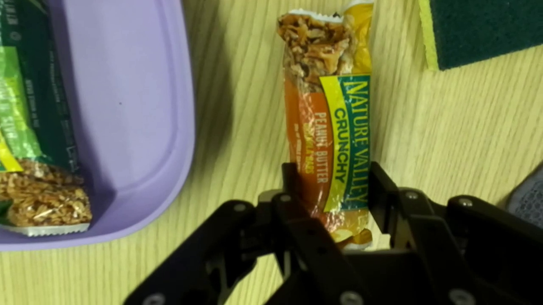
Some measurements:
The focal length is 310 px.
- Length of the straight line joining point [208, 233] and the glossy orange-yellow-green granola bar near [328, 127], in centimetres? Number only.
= 7.3
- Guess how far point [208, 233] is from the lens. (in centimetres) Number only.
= 10.4
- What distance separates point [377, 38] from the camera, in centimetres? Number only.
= 16.7
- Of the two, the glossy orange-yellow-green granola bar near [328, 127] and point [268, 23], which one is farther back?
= point [268, 23]
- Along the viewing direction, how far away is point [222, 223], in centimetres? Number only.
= 11.0
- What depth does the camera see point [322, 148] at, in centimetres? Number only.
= 14.5
